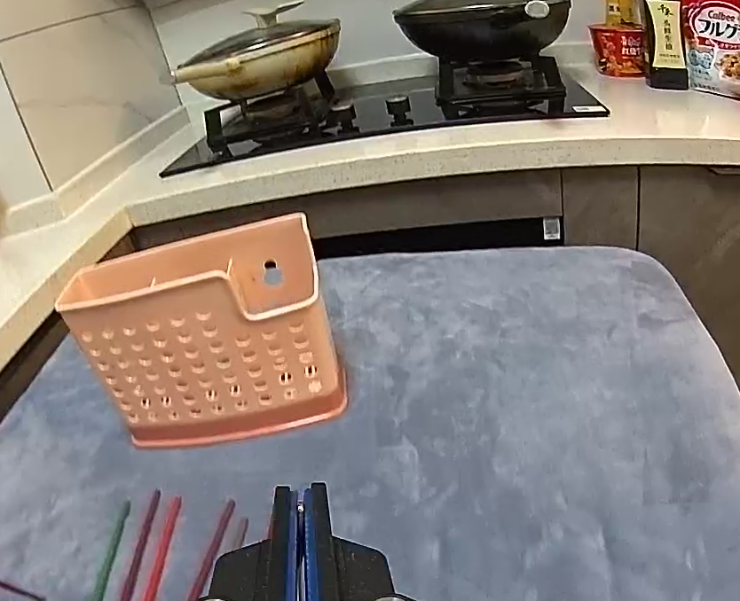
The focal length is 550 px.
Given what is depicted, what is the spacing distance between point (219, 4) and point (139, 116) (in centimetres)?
34.7

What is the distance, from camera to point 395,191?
784mm

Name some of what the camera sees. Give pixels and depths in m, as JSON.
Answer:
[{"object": "pink caddy", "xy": [209, 340], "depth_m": 0.365}, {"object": "blue mat", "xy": [519, 437], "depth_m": 0.370}]

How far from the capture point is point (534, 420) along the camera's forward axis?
0.38 m

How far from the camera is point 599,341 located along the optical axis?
43.9 cm

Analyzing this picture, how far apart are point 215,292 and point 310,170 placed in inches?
18.33

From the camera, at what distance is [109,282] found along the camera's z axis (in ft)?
1.31

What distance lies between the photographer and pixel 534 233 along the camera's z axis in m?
0.79

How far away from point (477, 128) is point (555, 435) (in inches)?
21.60

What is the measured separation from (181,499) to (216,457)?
0.149 feet

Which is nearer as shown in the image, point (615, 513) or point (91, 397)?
point (615, 513)

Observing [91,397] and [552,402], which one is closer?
[552,402]

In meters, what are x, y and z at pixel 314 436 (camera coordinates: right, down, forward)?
(-0.041, 0.102, 0.404)

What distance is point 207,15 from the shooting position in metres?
1.19

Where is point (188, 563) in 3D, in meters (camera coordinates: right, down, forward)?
(-0.117, 0.172, 0.319)

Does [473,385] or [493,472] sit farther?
[473,385]

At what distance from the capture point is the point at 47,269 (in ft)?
2.21

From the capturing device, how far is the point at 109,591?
0.30m
